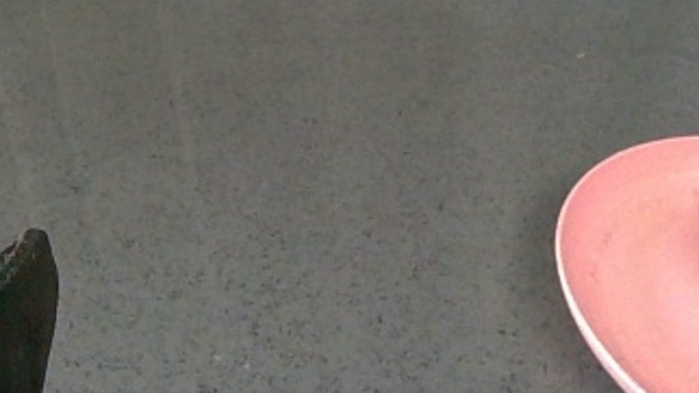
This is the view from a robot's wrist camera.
<question>Check the distance from my fingertips to the plate located at (656, 224). (Unit: cm) Answer in JSON.</question>
<answer>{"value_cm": 39.9}</answer>
